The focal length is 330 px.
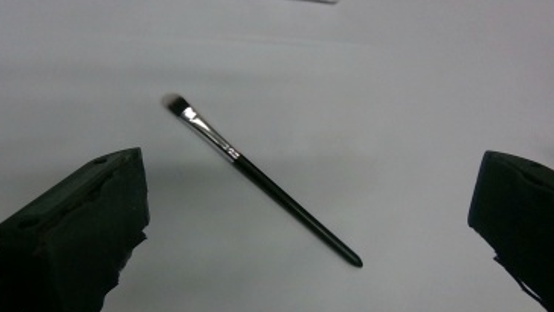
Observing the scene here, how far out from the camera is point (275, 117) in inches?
8.47

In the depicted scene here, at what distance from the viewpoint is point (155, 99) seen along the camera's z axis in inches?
7.46

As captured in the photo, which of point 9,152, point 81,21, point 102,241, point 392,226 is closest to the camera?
point 102,241

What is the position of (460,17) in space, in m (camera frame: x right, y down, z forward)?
(0.180, -0.136, 0.317)

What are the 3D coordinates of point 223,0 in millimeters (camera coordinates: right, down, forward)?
(-36, -107, 223)

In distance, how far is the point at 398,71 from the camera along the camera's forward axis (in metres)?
0.267

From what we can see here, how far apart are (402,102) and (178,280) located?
0.676ft

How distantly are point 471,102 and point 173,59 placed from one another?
0.832 feet

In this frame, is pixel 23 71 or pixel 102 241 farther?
pixel 23 71

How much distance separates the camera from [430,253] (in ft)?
0.765

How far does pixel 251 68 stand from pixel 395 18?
149 millimetres

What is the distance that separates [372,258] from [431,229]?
2.24 inches

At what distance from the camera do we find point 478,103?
29.5cm

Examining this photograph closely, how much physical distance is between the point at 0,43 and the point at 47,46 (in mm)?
20

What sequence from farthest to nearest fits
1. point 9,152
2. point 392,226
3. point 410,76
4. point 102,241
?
point 410,76 → point 392,226 → point 9,152 → point 102,241

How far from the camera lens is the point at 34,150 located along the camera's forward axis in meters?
0.161

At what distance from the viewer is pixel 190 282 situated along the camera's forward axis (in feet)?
0.565

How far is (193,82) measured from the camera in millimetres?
200

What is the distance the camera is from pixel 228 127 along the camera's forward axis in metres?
0.202

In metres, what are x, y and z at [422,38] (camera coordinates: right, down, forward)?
(0.129, -0.104, 0.289)

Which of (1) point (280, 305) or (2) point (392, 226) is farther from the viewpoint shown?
(2) point (392, 226)

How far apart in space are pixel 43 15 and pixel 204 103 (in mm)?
98

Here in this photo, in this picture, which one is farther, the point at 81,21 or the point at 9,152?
the point at 81,21
